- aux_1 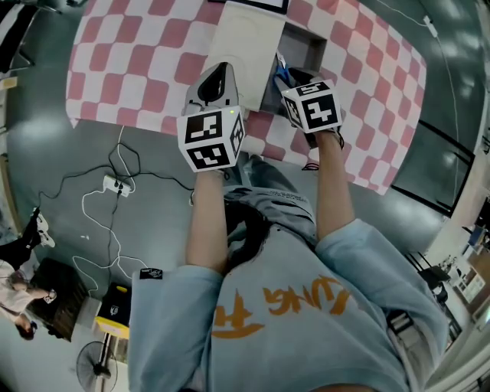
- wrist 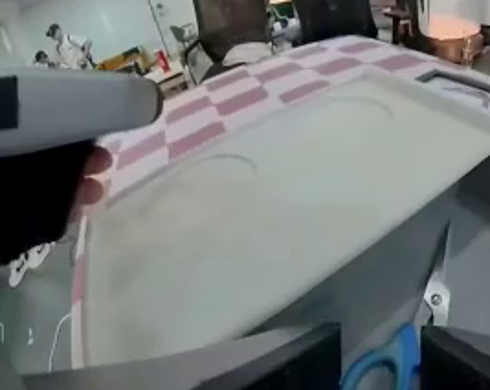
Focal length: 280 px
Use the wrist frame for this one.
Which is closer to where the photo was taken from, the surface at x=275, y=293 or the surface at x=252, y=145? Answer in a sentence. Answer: Looking at the surface at x=275, y=293 and the surface at x=252, y=145, what sits nearer the lens is the surface at x=275, y=293.
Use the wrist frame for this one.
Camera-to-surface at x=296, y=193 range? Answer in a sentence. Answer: The range from the camera to the surface at x=296, y=193 is 15.8 cm.
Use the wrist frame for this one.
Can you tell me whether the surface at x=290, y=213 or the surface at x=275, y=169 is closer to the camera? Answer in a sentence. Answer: Out of the surface at x=290, y=213 and the surface at x=275, y=169, closest to the camera is the surface at x=290, y=213.
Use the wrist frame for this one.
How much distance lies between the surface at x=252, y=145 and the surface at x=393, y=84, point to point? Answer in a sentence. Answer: The direct distance between the surface at x=252, y=145 and the surface at x=393, y=84 works out to 11.9 cm.
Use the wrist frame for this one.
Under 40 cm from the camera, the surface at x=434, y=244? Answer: Yes
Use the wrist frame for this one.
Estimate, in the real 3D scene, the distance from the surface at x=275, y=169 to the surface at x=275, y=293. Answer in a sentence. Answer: A straight line from the surface at x=275, y=169 to the surface at x=275, y=293 would be 8.1 cm long.
